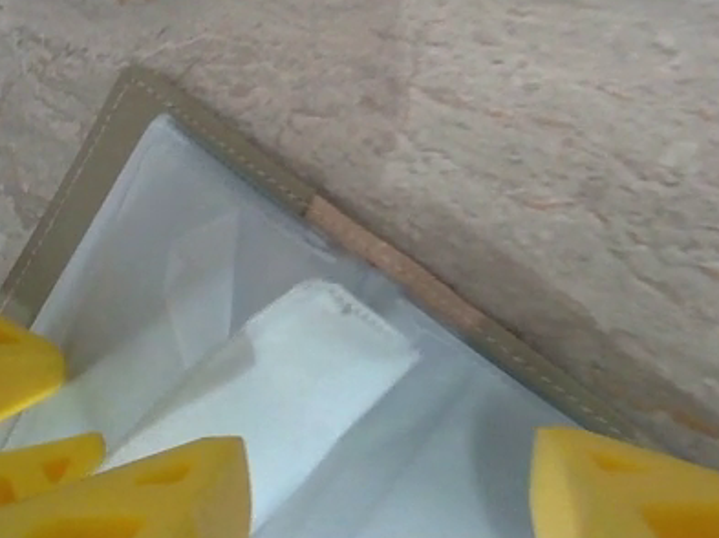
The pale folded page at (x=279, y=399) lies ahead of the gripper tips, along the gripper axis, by 0.047 meters.
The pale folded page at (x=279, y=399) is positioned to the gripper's left.
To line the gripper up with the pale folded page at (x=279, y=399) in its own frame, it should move 0.022 meters left and 0.030 meters down.
